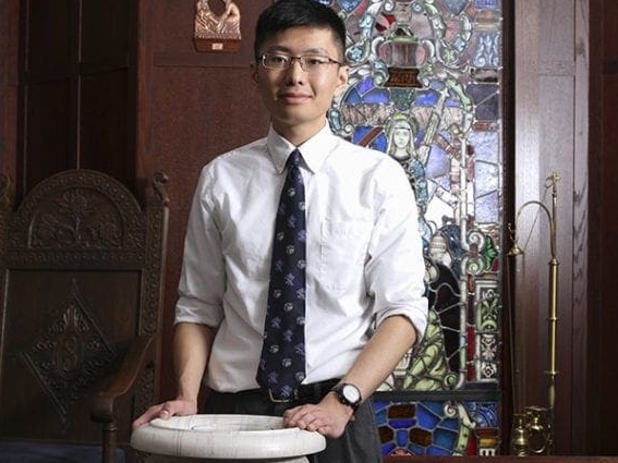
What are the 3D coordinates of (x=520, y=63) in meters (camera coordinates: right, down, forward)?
(0.66, -0.52, 3.43)

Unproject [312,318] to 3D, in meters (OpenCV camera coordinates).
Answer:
(0.01, 0.14, 1.79)

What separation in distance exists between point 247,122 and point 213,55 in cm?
24

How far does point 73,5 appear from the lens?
3633mm

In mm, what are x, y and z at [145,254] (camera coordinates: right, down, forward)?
(-471, 66, 3164)

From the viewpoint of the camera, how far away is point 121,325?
3.15 metres

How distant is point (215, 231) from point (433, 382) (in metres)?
1.68

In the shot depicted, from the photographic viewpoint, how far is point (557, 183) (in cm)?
352

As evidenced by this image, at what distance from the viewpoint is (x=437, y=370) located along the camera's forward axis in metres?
3.42

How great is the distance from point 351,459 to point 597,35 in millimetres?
2213

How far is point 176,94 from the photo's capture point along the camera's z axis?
3399 millimetres

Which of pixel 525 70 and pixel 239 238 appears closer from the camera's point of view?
pixel 239 238

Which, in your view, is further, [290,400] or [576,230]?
[576,230]

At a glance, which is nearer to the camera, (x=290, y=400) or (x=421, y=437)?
(x=290, y=400)

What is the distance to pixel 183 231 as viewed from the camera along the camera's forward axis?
3.36 metres

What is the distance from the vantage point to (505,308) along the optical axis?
343 centimetres

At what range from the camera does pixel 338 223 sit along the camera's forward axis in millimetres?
1815

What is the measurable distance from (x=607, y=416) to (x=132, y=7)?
197 cm

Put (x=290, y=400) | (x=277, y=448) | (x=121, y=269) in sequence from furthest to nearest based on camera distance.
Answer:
(x=121, y=269), (x=290, y=400), (x=277, y=448)

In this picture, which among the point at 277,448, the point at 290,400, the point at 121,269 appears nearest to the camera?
the point at 277,448

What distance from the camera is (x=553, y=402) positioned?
3.25 meters

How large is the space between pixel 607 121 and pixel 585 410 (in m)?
0.92

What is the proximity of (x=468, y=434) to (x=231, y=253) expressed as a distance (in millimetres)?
1781
